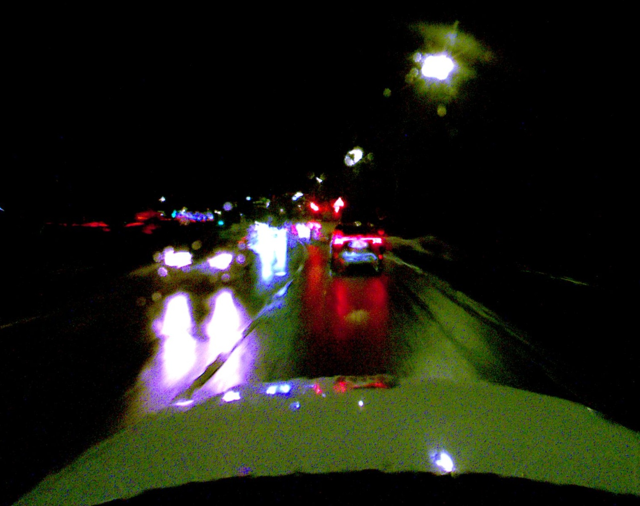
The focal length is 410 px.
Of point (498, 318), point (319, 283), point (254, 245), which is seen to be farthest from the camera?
point (254, 245)

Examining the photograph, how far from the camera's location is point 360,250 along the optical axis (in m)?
12.5

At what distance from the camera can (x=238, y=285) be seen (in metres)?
12.1

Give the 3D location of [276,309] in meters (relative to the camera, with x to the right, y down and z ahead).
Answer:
(-0.77, 1.00, 7.60)

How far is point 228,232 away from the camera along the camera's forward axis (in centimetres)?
1344

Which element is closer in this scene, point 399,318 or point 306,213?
point 399,318

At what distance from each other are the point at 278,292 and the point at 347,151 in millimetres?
30636

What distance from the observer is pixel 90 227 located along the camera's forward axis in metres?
20.4

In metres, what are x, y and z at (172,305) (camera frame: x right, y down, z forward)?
(-2.84, 1.00, 8.43)

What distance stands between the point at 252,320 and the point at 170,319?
1364mm

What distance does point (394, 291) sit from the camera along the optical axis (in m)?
9.02

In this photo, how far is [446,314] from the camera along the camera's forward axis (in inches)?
262

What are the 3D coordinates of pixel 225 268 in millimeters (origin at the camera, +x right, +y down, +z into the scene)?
(-2602, 404, 11776)

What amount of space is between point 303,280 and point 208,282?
2.65m

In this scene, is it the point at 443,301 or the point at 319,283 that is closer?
the point at 443,301

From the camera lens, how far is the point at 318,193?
59.5 meters

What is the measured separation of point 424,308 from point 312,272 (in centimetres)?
590

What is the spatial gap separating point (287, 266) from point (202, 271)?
13.6ft

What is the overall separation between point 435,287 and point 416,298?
127 centimetres

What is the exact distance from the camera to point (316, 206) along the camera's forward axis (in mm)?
32459

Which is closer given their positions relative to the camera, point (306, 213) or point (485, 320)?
point (485, 320)

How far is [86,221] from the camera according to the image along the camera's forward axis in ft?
65.7

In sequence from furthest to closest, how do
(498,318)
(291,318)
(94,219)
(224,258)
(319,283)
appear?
(94,219) → (224,258) → (319,283) → (291,318) → (498,318)
